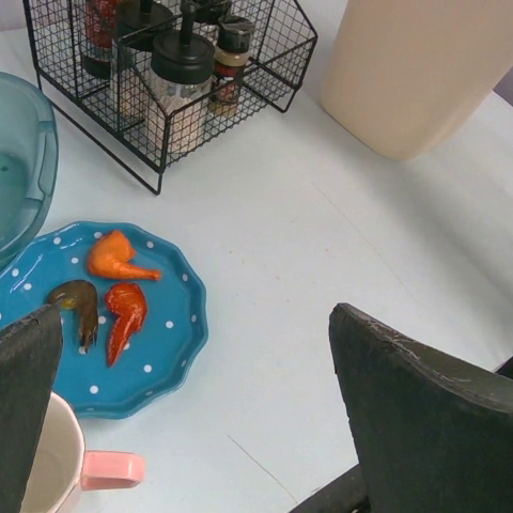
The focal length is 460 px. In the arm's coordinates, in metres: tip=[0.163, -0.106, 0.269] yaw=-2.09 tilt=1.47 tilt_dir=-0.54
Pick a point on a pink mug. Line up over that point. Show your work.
Pink mug: pixel (72, 470)
Going straight down, the gripper lands at: (154, 465)
Offset right in the picture ≈ -0.052 m
Offset up in the picture ≈ -0.023 m
Picture right, in the arm's axes = (cos(yaw), sin(yaw)) = (cos(-2.09), sin(-2.09)) = (-0.496, -0.868)
Picture up, in the arm's axes = (-sin(yaw), cos(yaw)) = (0.868, -0.496)
Move = offset right × picture right + offset up × picture up = -0.052 × (-0.496, -0.868) + (-0.023) × (0.868, -0.496) = (0.006, 0.057) m
New position = tip + move = (0.163, -0.106) + (0.006, 0.057) = (0.169, -0.049) m
Length of the move = √(0.006² + 0.057²) = 0.057 m
Lined up already (within 0.02 m)? 0.057 ≥ 0.02, so no
